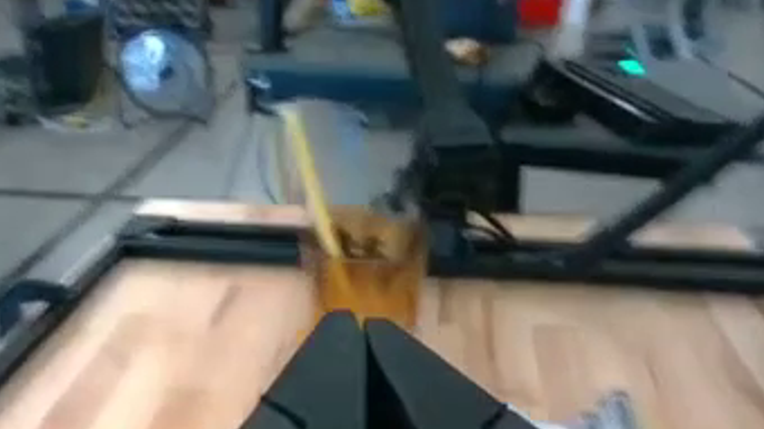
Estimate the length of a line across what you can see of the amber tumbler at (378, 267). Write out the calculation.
Actual size ≈ 8.7 cm
Edges: (304, 257), (422, 273)
Apparent size = √((422 − 304)² + (273 − 257)²) = 119 px
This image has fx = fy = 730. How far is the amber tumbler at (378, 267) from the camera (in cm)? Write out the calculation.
Distance from the camera = focal length × actual size ÷ apparent size = 730 × 8.7 ÷ 119 = 53.4 cm
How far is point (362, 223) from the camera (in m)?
0.533
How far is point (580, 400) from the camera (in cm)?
57.9
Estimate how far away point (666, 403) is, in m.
0.573
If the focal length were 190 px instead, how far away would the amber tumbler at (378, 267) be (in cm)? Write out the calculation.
Distance from the camera = focal length × actual size ÷ apparent size = 190 × 8.7 ÷ 119 = 13.9 cm
